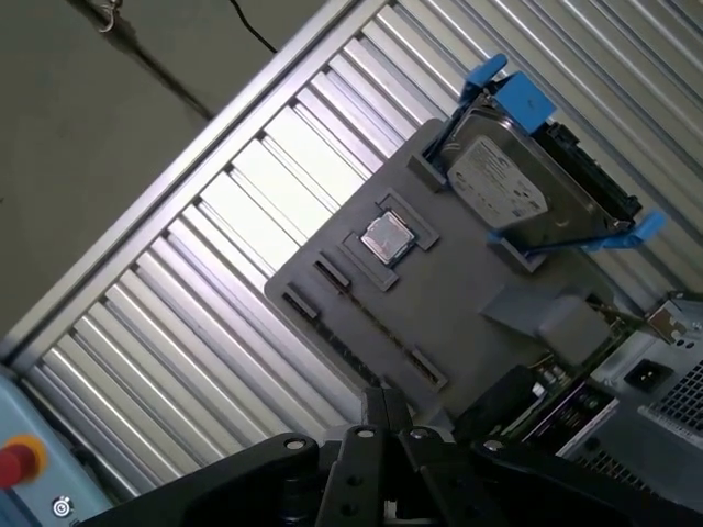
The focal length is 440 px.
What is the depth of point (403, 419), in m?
0.132
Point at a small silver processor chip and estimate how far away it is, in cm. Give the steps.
Pixel: (387, 236)
Opposite edges: (372, 222), (402, 252)
Size in pixels = sqrt((402 - 372)^2 + (252 - 222)^2) = 42 px
Physical size ≈ 3.4 cm
Distance = focal length * physical size / size in pixels = 440 * 3.4 / 42 = 35.6 cm
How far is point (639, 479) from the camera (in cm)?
24.6
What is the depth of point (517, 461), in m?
0.097
